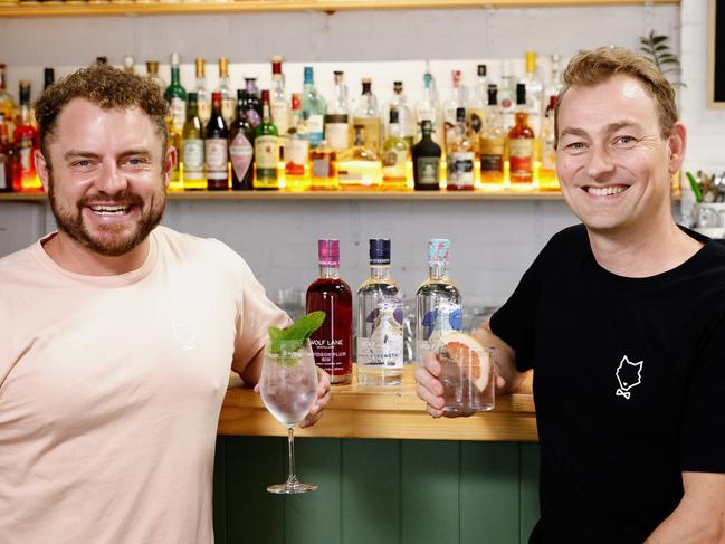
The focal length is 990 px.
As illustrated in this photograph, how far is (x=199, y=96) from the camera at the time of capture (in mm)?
3465

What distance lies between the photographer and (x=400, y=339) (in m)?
1.82

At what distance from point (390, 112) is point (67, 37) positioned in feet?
4.43

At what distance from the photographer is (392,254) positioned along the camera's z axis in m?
3.60

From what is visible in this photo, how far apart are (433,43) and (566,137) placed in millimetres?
2166

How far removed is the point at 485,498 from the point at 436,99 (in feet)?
6.40

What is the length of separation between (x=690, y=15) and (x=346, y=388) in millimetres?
2261

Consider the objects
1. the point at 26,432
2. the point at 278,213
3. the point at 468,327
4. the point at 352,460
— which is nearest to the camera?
the point at 26,432

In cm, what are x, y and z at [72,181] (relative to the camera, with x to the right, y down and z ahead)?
(-44, -14, 148)

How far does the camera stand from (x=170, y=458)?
1453mm

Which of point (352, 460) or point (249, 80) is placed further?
point (249, 80)

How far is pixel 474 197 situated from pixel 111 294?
199 centimetres

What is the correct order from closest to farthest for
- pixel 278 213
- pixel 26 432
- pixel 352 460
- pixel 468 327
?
pixel 26 432 < pixel 352 460 < pixel 468 327 < pixel 278 213

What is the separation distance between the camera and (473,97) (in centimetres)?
353

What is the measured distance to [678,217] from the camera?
347 centimetres

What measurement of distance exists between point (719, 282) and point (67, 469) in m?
0.94

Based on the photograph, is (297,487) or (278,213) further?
(278,213)

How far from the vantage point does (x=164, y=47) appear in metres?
3.66

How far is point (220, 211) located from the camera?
371cm

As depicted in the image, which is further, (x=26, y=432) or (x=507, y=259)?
(x=507, y=259)

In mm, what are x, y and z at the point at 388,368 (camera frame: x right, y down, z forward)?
(47, 176, 1806)

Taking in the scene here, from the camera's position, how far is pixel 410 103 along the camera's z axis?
3.54m

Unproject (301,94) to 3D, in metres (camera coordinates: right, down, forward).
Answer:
(-0.22, -0.63, 3.50)
